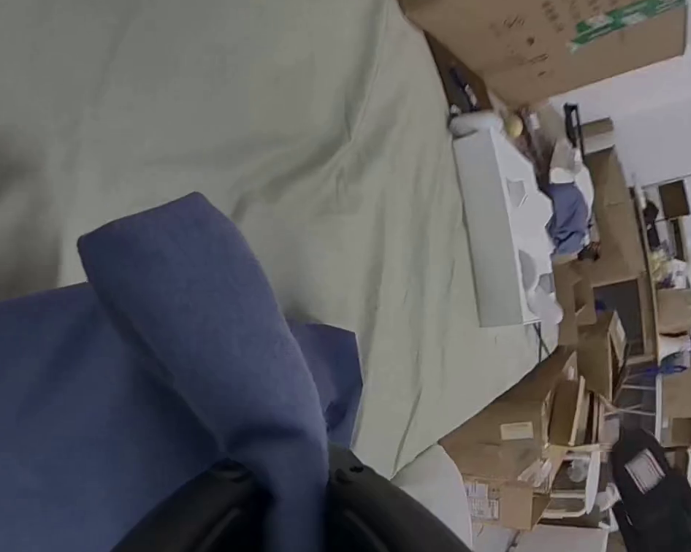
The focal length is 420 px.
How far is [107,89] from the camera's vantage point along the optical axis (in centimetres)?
20.9

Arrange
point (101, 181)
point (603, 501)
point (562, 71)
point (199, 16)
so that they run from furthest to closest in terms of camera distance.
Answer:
point (603, 501), point (562, 71), point (199, 16), point (101, 181)

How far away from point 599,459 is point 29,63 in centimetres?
205.9

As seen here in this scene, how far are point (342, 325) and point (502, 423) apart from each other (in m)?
1.033

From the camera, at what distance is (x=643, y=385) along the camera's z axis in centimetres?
203.2

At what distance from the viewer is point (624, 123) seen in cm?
221.2

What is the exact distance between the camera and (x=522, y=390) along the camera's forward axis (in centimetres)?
118.3

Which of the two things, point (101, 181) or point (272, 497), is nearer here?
point (272, 497)

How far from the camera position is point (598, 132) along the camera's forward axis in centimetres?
228.6

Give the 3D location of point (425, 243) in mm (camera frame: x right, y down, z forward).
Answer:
(90, -36, 463)

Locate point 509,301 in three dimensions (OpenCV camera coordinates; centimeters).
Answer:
(22.1, 3.5, 53.5)

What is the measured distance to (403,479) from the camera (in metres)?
0.376

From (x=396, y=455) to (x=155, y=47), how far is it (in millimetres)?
396

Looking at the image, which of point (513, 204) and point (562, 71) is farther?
point (562, 71)

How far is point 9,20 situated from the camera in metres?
0.159

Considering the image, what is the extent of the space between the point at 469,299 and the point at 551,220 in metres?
0.526

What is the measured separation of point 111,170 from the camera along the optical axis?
0.207 m

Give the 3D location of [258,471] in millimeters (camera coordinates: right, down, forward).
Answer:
(-18, 43, 83)

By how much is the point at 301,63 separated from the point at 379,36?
192mm

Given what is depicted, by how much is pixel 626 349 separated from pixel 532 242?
137.6 centimetres

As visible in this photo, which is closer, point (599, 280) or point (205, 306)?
point (205, 306)

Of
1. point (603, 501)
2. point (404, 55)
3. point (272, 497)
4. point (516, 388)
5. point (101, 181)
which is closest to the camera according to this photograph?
point (272, 497)

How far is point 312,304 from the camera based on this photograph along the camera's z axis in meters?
0.315
